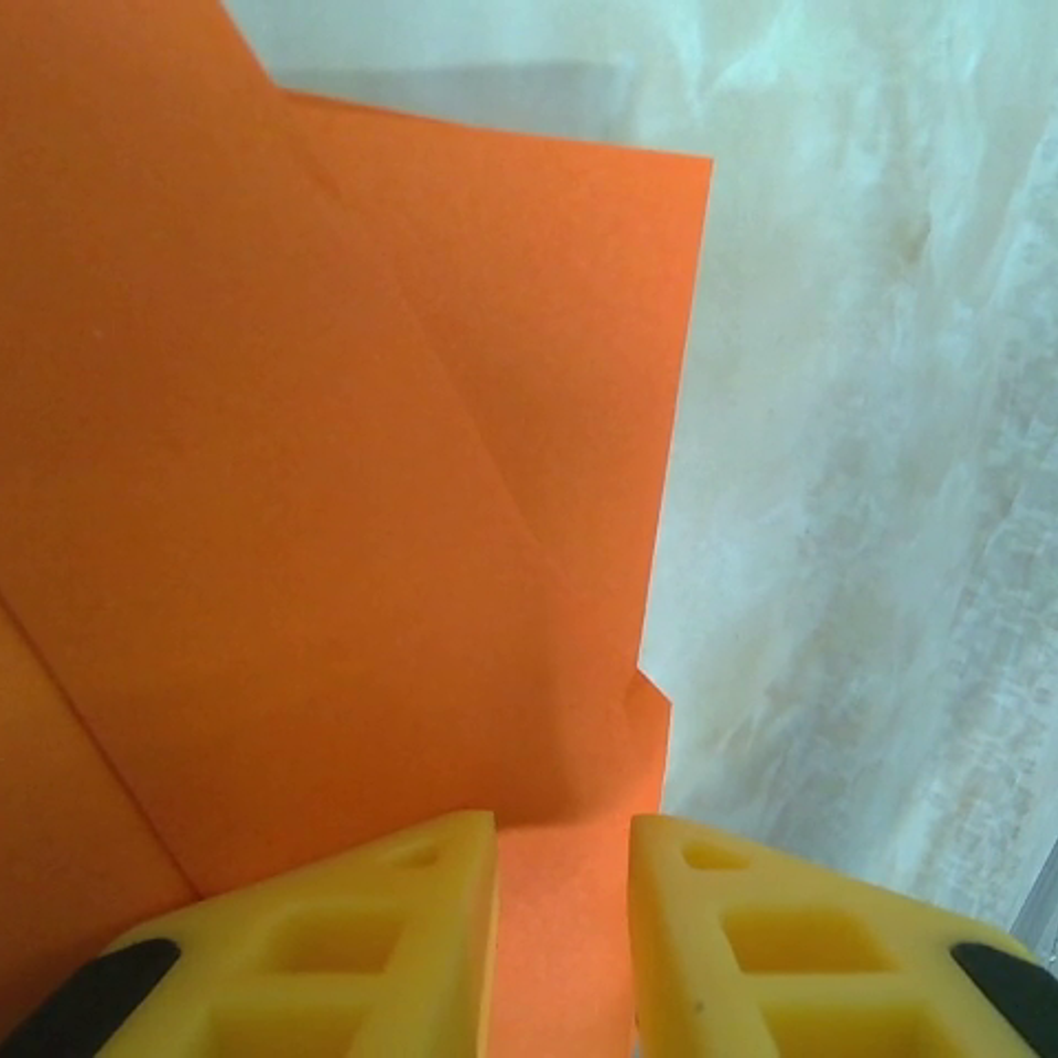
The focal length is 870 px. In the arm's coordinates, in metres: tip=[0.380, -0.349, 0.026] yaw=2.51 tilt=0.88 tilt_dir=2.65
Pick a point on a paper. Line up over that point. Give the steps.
Paper: at (261, 441)
Spot straight below the gripper: (505, 821)
Error right in the image ≈ -0.024 m
Error up in the image ≈ 0.048 m
Image right, in the arm's axes = (cos(yaw), sin(yaw)) = (cos(2.51), sin(2.51)) = (-0.807, 0.590)
Image up, in the arm's axes = (-sin(yaw), cos(yaw)) = (-0.590, -0.807)
Move = error right × image right + error up × image up = -0.024 × (-0.807, 0.590) + 0.048 × (-0.590, -0.807) = (-0.009, -0.053) m
Goal = tip + move = (0.380, -0.349) + (-0.009, -0.053) = (0.371, -0.402) m
Length of the move = √((-0.009)² + (-0.053)²) = 0.054 m
Lined up before the move (within 0.02 m)? 0.054 ≥ 0.02, so no
